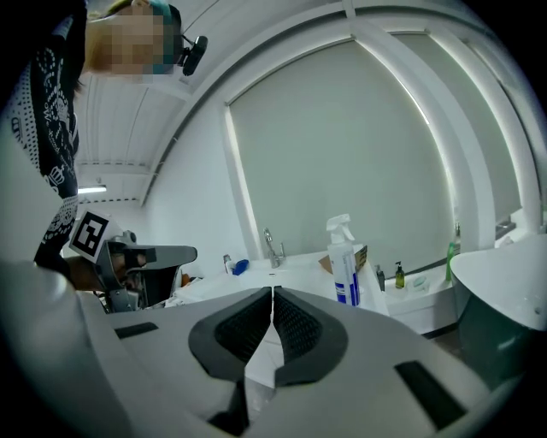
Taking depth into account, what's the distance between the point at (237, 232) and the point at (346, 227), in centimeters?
89.3

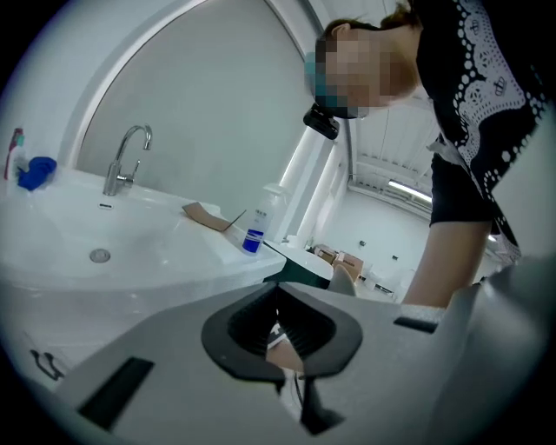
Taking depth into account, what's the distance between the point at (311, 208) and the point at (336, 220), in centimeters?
220.1

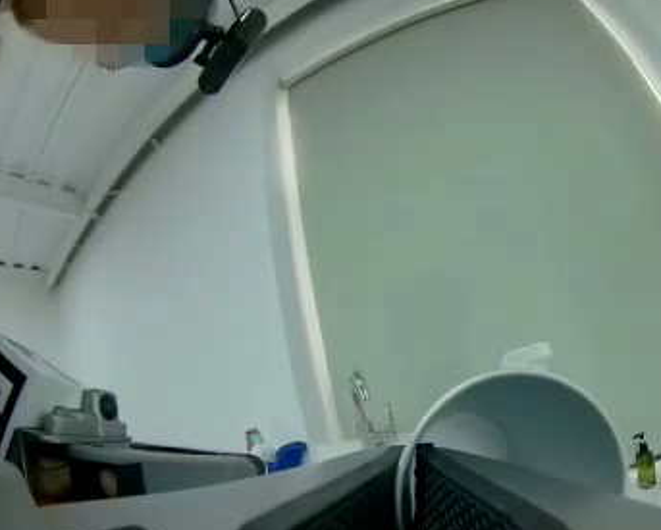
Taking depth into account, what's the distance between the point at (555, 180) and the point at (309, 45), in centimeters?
142.1

